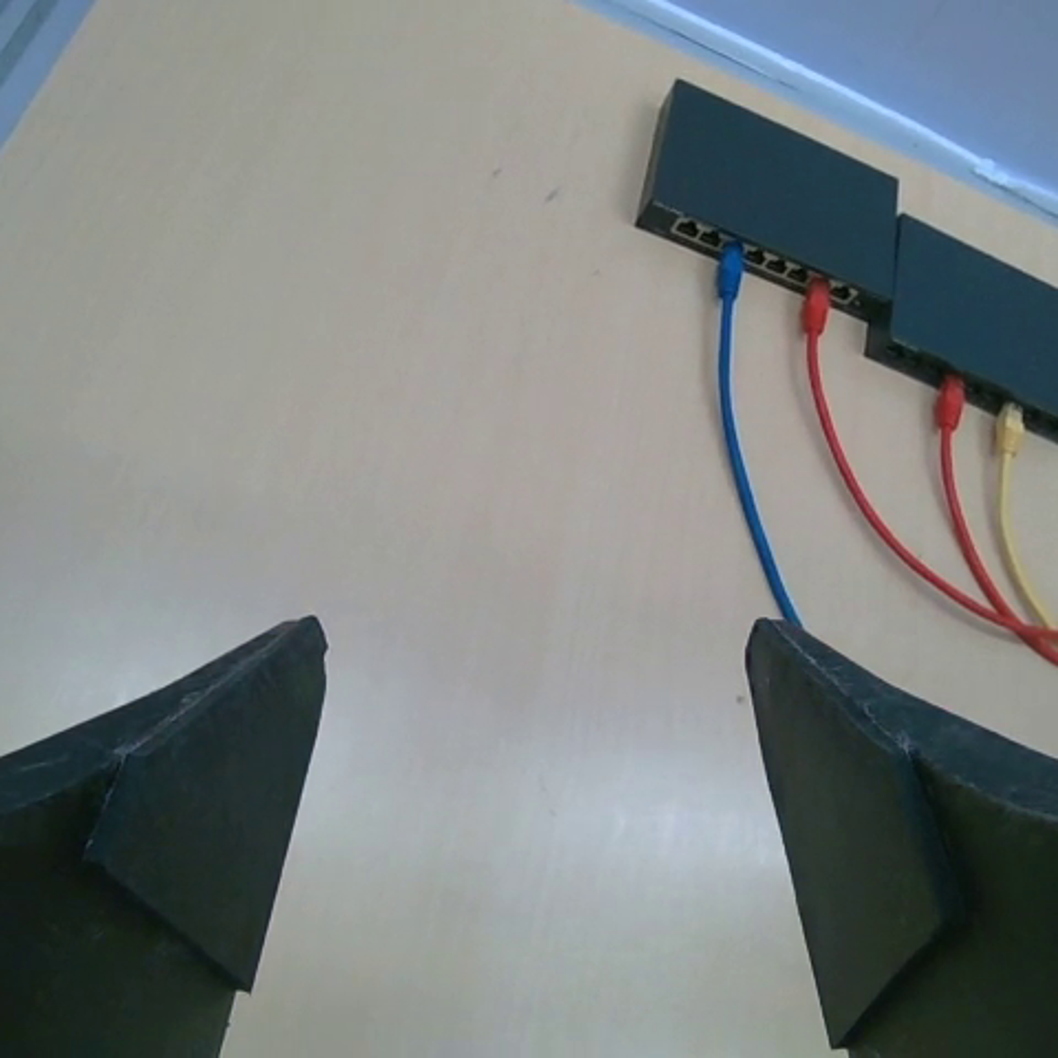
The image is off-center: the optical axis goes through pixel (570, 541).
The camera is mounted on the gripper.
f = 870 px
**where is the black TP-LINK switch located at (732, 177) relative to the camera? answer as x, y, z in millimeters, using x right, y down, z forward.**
(93, -209, 492)

